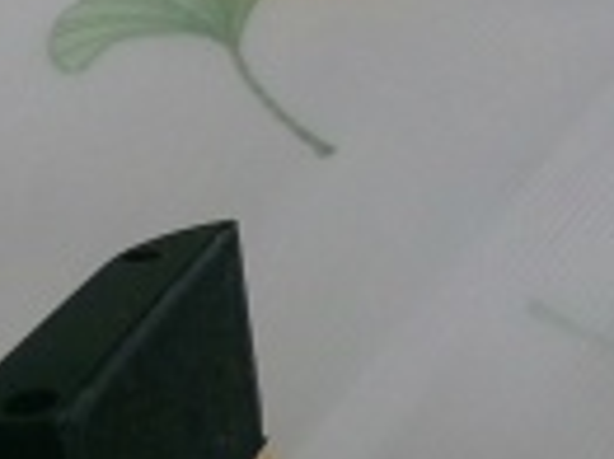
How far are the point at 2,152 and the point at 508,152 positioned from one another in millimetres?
78

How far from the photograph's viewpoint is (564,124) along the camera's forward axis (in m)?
0.163

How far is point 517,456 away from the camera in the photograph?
0.437 feet

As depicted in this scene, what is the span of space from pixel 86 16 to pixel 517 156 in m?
0.077

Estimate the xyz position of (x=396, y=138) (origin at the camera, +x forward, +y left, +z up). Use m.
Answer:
(0.165, -0.015, 0.015)

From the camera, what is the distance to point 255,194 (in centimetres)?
16.2

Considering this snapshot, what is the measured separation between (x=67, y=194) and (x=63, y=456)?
0.317 ft

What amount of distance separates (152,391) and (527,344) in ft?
0.238

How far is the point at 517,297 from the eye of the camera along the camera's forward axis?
14.7 centimetres

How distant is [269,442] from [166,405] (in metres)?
0.054

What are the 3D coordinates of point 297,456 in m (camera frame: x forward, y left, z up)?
(0.137, 0.001, -0.030)

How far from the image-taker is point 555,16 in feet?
0.579

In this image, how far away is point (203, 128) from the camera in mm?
170

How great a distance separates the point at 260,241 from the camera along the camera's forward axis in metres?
0.157

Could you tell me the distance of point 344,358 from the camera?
14.5 centimetres

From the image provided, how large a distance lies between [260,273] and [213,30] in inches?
1.94

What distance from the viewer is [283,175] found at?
0.163m

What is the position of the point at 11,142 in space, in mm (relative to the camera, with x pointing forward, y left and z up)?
(172, 44, 13)
